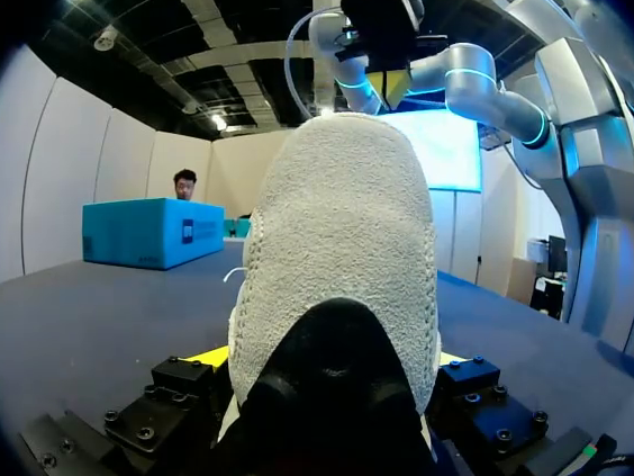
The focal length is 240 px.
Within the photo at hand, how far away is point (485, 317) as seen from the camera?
0.24 m

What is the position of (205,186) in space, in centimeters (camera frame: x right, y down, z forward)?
(-138.3, -65.7, 267.4)

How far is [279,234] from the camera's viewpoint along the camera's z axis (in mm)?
66

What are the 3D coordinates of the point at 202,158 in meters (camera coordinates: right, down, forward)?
(-1.418, -1.011, 2.608)

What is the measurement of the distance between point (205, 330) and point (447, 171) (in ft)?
5.74

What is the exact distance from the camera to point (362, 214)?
2.49 inches

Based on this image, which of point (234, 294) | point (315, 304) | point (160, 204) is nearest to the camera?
point (315, 304)

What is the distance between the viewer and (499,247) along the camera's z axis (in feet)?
7.37

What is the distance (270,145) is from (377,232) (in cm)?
269.5

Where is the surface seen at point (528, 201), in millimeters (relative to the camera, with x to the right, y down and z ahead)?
(2622, -522, 2065)

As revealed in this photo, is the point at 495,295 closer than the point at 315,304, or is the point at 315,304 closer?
the point at 315,304

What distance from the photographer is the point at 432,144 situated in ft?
5.05

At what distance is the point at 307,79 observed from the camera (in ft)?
12.13

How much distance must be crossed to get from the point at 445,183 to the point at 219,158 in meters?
2.47

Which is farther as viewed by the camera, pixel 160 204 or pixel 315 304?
pixel 160 204

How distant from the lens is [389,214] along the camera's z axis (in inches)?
2.52

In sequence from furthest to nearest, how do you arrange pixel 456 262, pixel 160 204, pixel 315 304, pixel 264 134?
pixel 264 134 → pixel 456 262 → pixel 160 204 → pixel 315 304

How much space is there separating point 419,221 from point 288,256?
0.129 feet

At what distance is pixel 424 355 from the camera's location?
2.24 inches

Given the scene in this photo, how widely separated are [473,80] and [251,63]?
158.44 inches

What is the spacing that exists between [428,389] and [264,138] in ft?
9.17

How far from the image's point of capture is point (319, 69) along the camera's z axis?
3.34 meters

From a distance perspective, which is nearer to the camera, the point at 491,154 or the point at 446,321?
the point at 446,321
